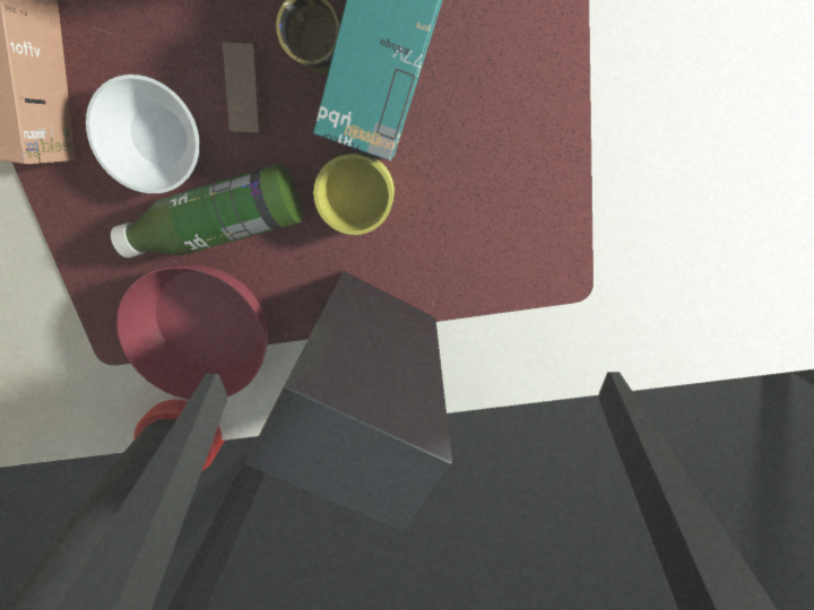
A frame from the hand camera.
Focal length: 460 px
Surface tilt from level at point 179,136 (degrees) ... 1 deg
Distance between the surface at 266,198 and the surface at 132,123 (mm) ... 150 millimetres
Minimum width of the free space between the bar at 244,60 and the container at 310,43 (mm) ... 35 millimetres
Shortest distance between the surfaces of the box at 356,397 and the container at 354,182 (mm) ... 46 millimetres
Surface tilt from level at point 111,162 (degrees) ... 60 deg
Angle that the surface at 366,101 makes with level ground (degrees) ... 0 deg
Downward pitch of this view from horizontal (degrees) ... 70 deg
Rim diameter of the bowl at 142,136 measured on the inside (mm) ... 89 millimetres
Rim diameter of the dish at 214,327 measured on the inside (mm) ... 137 millimetres
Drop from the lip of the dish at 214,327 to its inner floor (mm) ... 42 millimetres
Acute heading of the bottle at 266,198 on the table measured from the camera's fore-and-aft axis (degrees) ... 72 deg
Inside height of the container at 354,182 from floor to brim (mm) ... 35 millimetres
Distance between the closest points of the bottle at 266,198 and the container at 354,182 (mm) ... 21 millimetres
